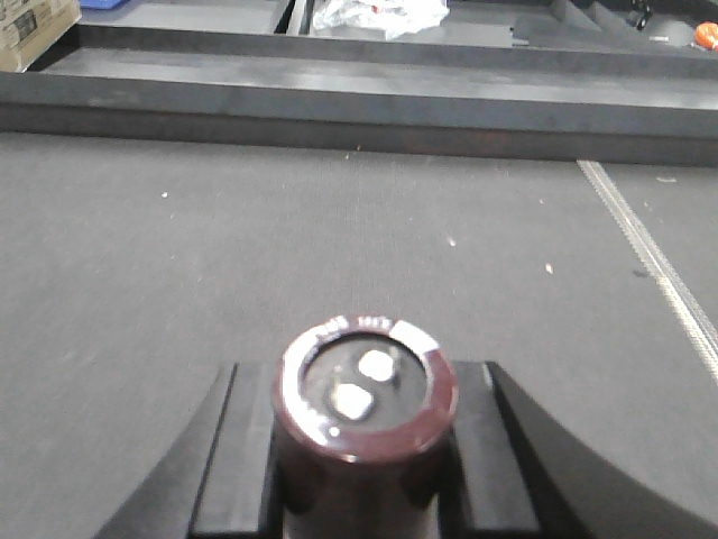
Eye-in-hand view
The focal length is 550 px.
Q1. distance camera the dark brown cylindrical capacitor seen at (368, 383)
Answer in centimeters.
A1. 9.3 centimeters.

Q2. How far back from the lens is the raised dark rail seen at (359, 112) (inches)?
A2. 27.3 inches.

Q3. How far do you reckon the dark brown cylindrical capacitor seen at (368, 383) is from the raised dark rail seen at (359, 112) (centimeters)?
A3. 63.2 centimeters.

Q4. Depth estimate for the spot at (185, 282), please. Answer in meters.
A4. 0.500 meters.

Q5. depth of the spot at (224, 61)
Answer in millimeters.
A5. 904 millimeters.

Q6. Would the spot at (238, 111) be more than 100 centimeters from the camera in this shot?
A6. No.

